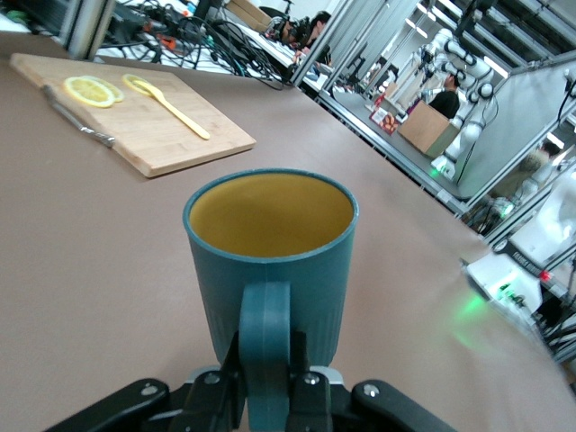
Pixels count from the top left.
the board at x=136, y=117 depth estimate (inches)	19.6
lens-to-point x=236, y=366 distance (inches)	5.1
point x=343, y=401 range from camera (inches)	4.4
point x=86, y=391/point x=296, y=271 closer to camera	point x=296, y=271
